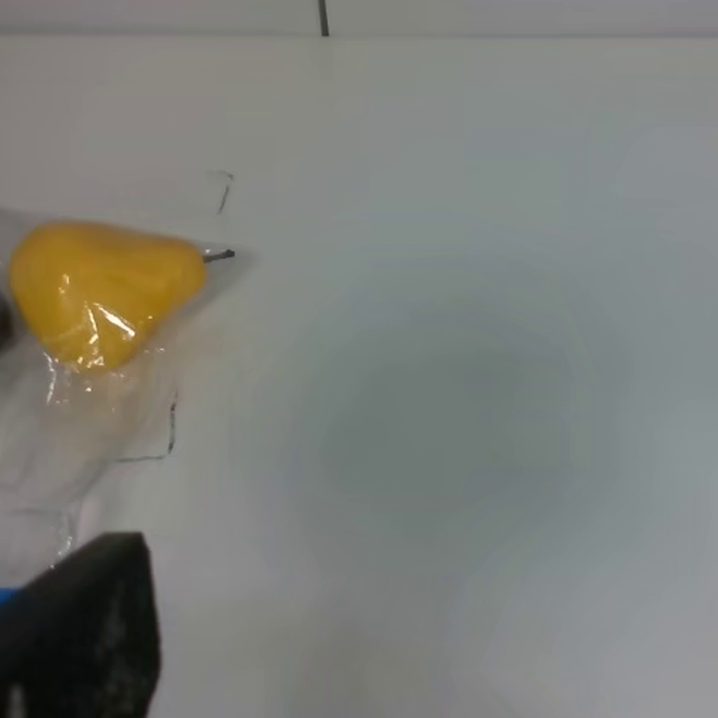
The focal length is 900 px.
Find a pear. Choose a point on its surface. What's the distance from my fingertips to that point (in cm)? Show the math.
Where the fingertips would meet: at (497, 596), depth ≈ 12.0 cm
Pear: at (99, 289), depth ≈ 48.6 cm
Forward = object depth − fingertip depth = 48.6 − 12.0 = 36.6 cm
Right of the fingertips ≈ -19.9 cm
Down from the fingertips ≈ -7.1 cm
Total distance = √(forward² + right² + down²) = √(36.6² + (-19.9)² + (-7.1)²) = 42.3 cm
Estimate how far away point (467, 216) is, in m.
0.578
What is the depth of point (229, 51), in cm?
71.8
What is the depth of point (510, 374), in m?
0.489
